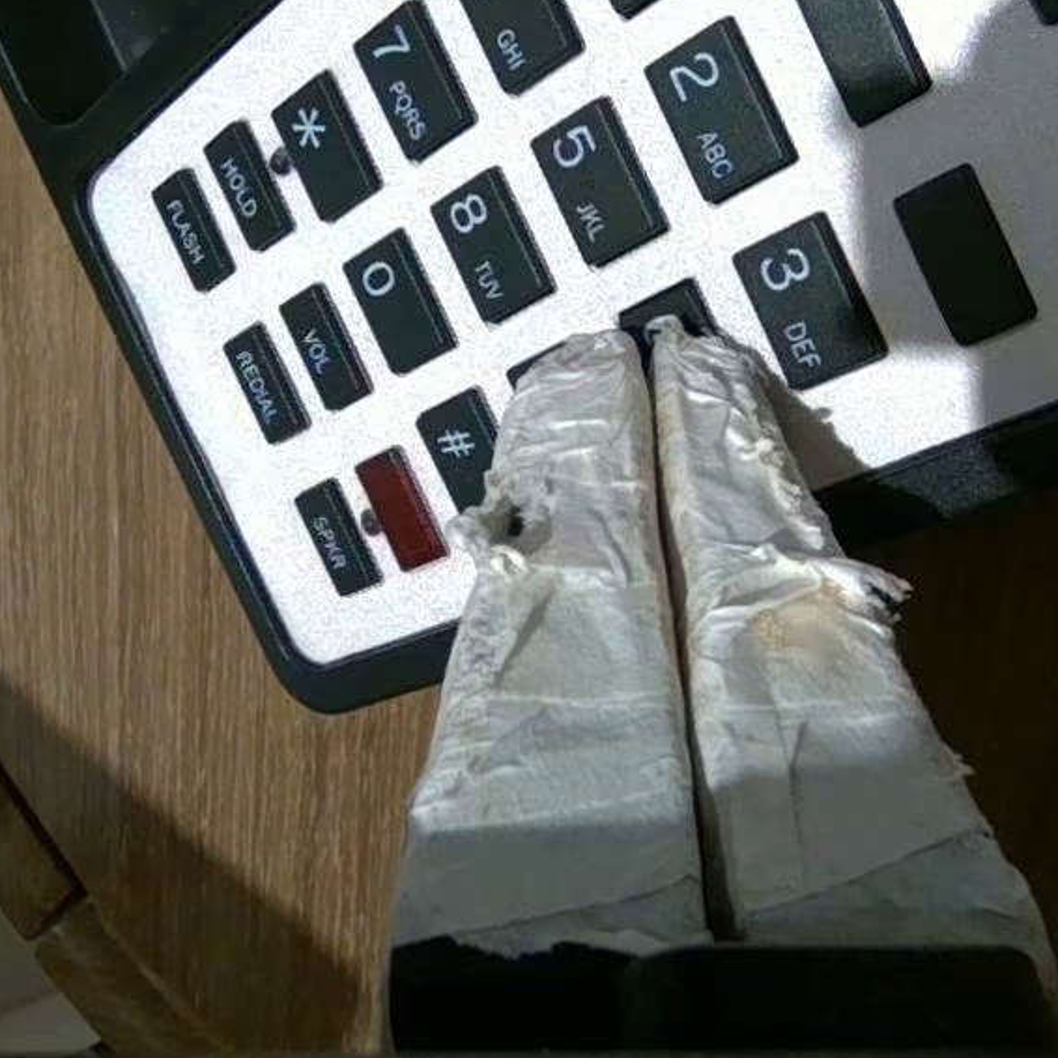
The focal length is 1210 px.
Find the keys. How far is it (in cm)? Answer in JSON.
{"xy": [571, 167], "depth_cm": 13.2}
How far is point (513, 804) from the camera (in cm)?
7.9
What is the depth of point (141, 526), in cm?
21.1
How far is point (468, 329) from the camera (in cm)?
14.4
